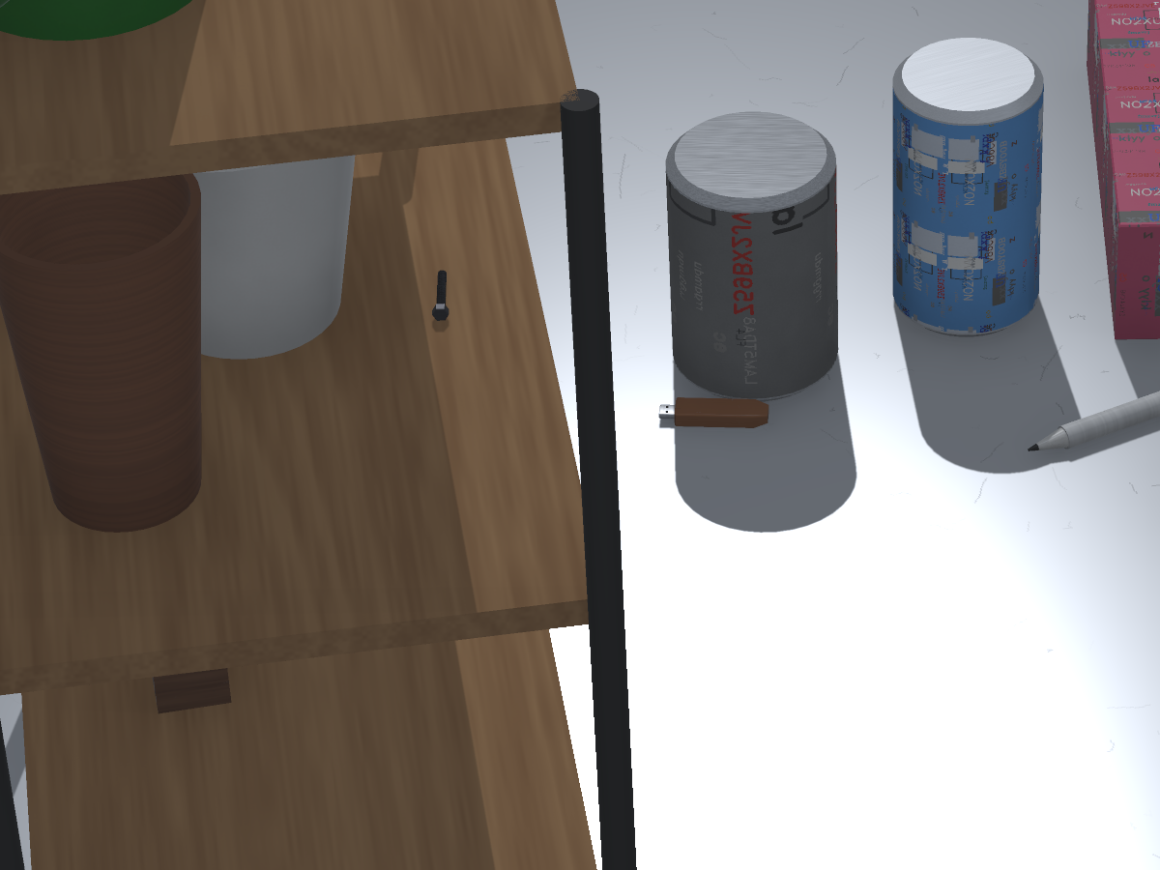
the can at <967, 186> distance from lens ... 2.0 m.
nearest pick (the plug at <716, 413>, the bolt at <441, 305>) ... The bolt.
point <1043, 275> depth estimate ... 2.1 m.
point <685, 193> distance from lens ... 1.9 m.
camera depth of point <954, 65> ... 2.0 m.
